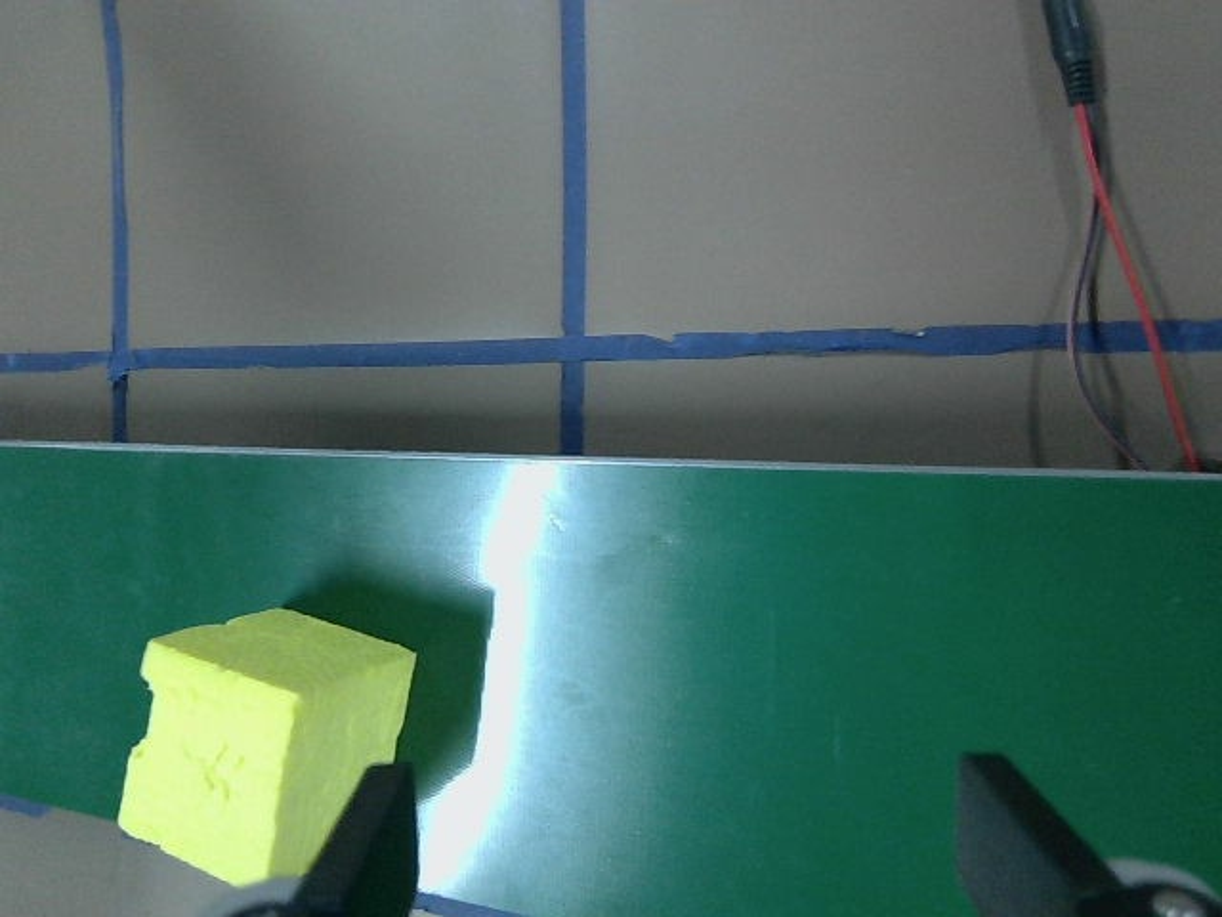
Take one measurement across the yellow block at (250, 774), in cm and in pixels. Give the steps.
True span ≈ 8.7 cm
Endpoints: (222, 879), (294, 612)
Span in the image = √((294 − 222)² + (879 − 612)²) = 277 px
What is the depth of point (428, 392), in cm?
37.7
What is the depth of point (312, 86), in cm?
39.3
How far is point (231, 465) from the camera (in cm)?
32.4
